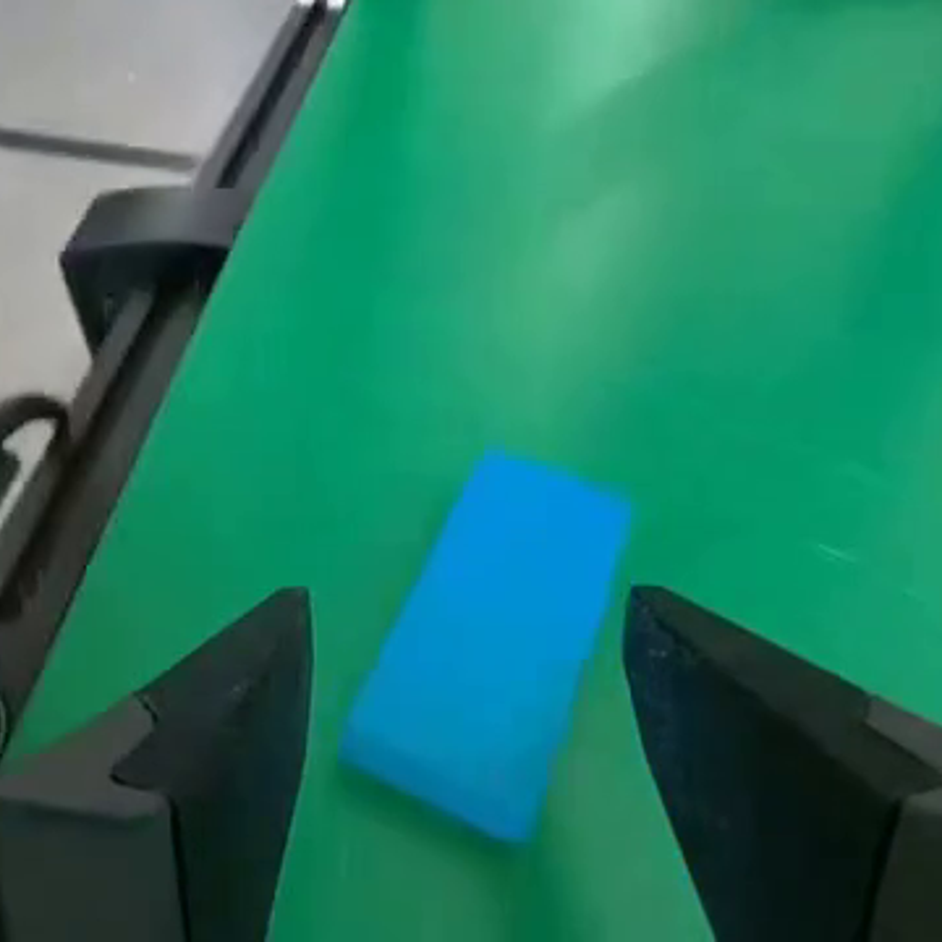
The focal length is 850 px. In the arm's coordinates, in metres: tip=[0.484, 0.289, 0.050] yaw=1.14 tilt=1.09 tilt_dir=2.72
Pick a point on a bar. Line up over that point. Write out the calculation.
Bar: at (490, 642)
Spot straight below the gripper: (457, 699)
Error right in the picture ≈ 0.006 m
Error up in the picture ≈ 0.009 m
Picture right, in the arm's axes = (cos(yaw), sin(yaw)) = (cos(1.14), sin(1.14)) = (0.418, 0.909)
Picture up, in the arm's axes = (-sin(yaw), cos(yaw)) = (-0.909, 0.418)
Move = error right × picture right + error up × picture up = 0.006 × (0.418, 0.909) + 0.009 × (-0.909, 0.418) = (-0.006, 0.009) m
Goal = tip + move = (0.484, 0.289) + (-0.006, 0.009) = (0.478, 0.298) m
Distance to move = √((-0.006)² + 0.009²) = 0.011 m
Lined up before the move (within 0.02 m)? 0.011 < 0.02, so yes
